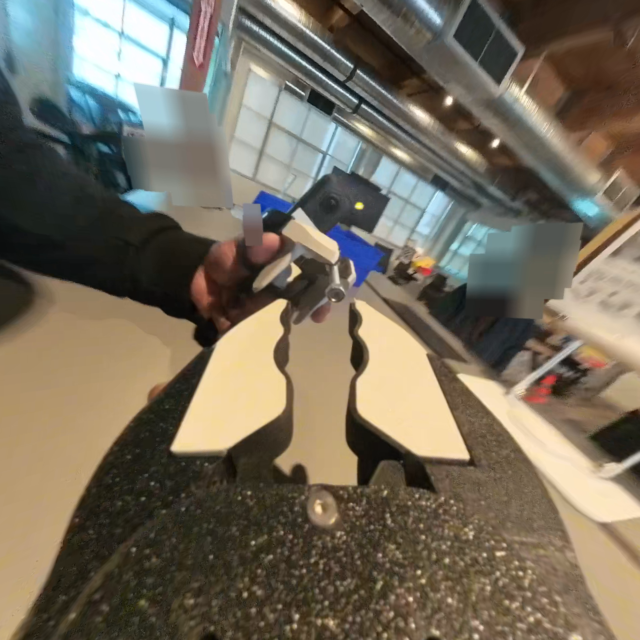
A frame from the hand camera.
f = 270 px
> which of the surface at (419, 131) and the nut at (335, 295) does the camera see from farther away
The surface at (419, 131)
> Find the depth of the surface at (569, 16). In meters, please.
2.073 m
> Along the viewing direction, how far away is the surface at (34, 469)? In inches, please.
5.1 in
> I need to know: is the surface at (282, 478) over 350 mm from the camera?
No
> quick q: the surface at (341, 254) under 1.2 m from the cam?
Yes
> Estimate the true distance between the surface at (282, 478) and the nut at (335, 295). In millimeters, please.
128 mm
